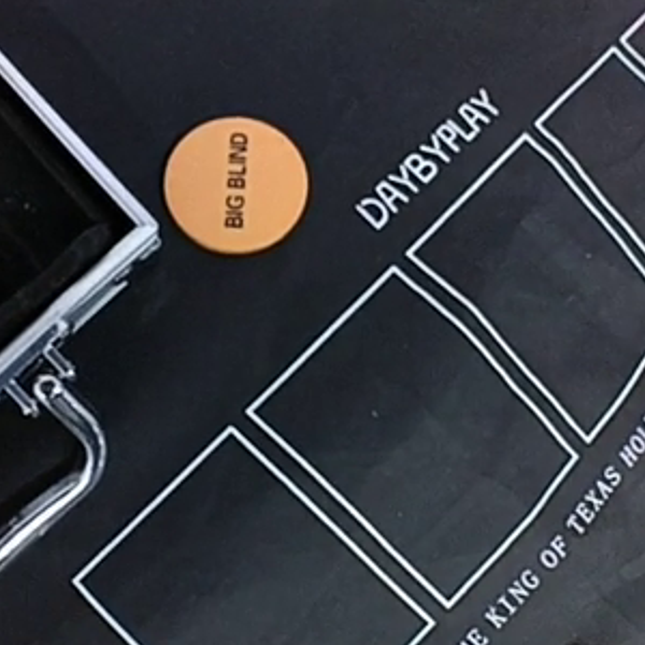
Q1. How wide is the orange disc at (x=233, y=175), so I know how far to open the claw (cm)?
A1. 4.9 centimeters

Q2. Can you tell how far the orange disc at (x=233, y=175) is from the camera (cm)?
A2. 24.3 centimeters

